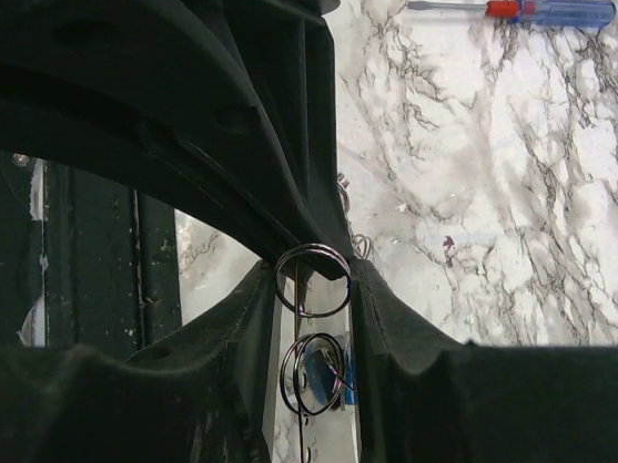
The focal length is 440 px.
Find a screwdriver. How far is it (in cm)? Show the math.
Position in the image: (549, 10)
Edges: (407, 4), (614, 14)
Apparent span = √((614 − 407)² + (14 − 4)²) = 207 px
True span ≈ 18.9 cm
Depth = focal length × true span / apparent span = 440 × 18.9 / 207 = 40.2 cm
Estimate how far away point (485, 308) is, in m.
0.34
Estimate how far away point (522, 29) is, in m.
0.39
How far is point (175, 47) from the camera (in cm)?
6.1
